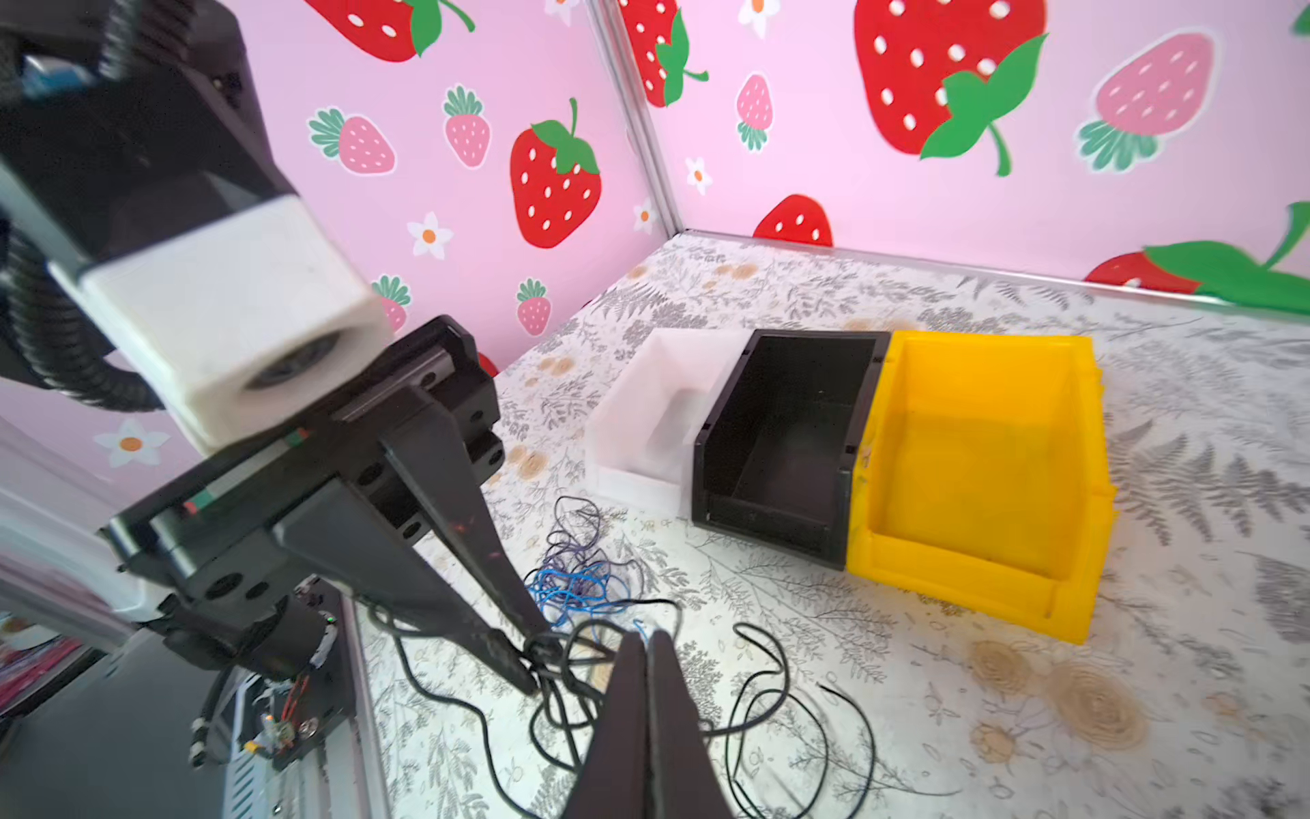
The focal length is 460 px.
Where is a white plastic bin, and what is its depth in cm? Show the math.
Position in the image: (643, 424)
Edge pixels: (626, 504), (685, 329)
Span in pixels = sqrt((685 - 626)^2 + (504 - 329)^2) = 185 px
Actual span ≈ 18.5 cm
Distance from the camera = focal length * actual span / span in pixels = 460 * 18.5 / 185 = 46.0 cm
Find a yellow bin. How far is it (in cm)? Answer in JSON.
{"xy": [980, 482], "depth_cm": 34.4}
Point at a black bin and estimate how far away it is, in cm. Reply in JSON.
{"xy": [784, 424], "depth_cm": 45.2}
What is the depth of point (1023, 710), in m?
0.252
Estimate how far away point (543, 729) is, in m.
0.339
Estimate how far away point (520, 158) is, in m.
0.733
